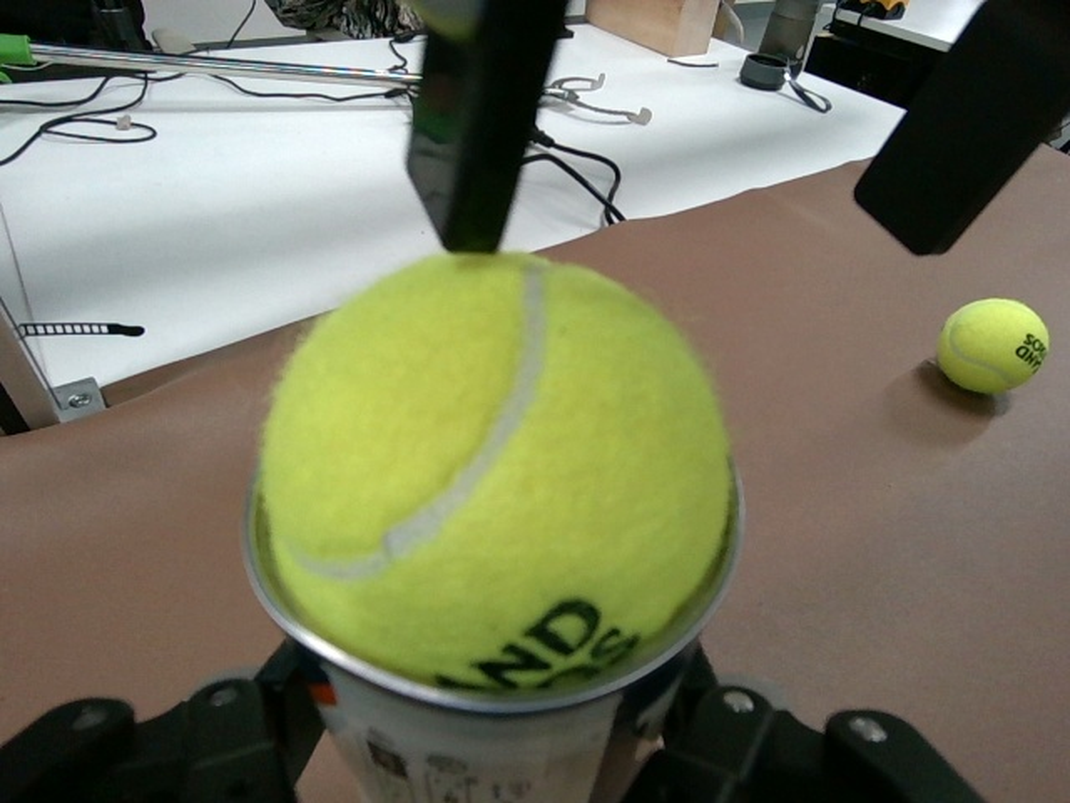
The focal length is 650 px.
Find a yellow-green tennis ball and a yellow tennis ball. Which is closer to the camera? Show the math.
Yellow-green tennis ball: pixel (993, 342), depth ≈ 43.5 cm
Yellow tennis ball: pixel (495, 472), depth ≈ 8.3 cm
Compare the depths: 8.3 < 43.5
Closer: yellow tennis ball
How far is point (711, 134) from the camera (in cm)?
83.0
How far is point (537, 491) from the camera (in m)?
0.08
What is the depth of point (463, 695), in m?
0.09
